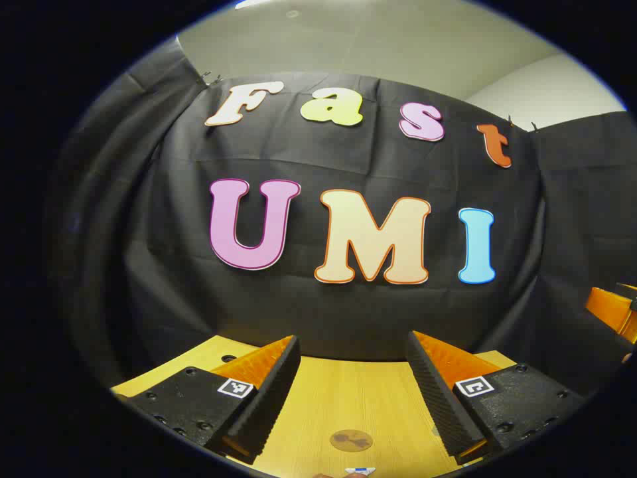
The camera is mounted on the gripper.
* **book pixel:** Can't see any book
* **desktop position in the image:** x=355, y=398
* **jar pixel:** Not found
